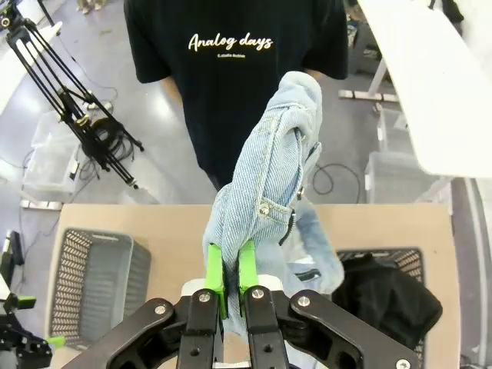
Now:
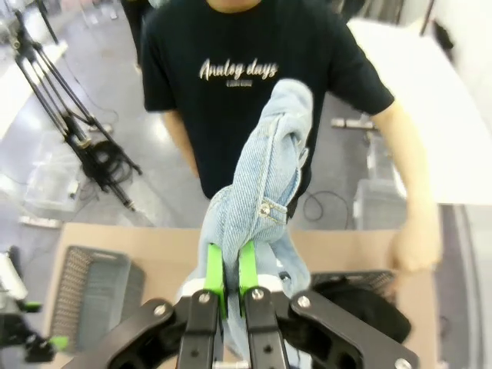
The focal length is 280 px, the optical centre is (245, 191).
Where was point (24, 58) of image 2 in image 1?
[18, 39]
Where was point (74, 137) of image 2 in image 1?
[71, 115]
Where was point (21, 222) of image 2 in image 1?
[21, 206]
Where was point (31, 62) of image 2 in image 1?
[25, 42]
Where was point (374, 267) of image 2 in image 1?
[394, 243]
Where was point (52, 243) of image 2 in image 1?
[53, 226]
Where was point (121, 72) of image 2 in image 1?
[120, 48]
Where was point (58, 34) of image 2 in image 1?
[54, 16]
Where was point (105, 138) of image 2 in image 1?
[105, 116]
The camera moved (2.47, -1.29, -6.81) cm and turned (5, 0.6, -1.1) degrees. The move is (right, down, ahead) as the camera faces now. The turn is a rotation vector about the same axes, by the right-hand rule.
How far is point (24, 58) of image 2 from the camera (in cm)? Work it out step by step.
Match in image 1: (18, 39)
Lens distortion: too large to triangulate
Depth by eye ≈ 104.5 cm
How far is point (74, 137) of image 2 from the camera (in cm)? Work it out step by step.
Match in image 1: (71, 115)
Lens distortion: too large to triangulate
Depth by eye ≈ 135.1 cm
